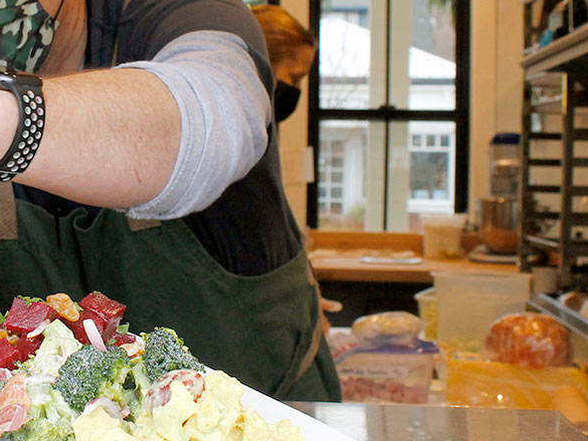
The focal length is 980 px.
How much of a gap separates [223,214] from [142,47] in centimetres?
28

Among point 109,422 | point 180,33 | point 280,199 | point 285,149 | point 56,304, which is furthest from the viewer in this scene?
point 285,149

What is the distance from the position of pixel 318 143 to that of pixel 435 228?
0.91 m

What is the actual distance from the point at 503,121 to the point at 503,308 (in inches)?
89.2

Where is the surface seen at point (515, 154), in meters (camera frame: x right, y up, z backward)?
(1.10, 0.33, -5.09)

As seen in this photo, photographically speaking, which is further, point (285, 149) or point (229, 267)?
point (285, 149)

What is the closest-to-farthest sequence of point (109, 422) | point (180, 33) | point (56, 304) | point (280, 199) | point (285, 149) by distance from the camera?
point (109, 422)
point (56, 304)
point (180, 33)
point (280, 199)
point (285, 149)

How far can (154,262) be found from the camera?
1455mm

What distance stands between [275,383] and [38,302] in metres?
0.85

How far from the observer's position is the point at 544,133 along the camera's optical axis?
12.7 feet

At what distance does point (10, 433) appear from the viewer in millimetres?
700

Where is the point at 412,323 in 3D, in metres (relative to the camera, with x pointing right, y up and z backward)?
(0.28, -0.25, -2.47)

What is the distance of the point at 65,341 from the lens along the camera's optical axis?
736 mm

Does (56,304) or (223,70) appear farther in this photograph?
(223,70)

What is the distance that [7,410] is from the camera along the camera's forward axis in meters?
0.69

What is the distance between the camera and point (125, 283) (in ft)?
4.79

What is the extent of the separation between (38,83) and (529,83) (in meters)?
3.12

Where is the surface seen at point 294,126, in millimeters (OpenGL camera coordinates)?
(-3, 512, -5382)

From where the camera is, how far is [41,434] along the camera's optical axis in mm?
688

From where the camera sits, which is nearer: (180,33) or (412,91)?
(180,33)

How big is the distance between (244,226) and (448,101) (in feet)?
14.0

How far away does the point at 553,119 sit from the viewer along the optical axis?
4334mm

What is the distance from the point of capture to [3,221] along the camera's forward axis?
4.65 feet
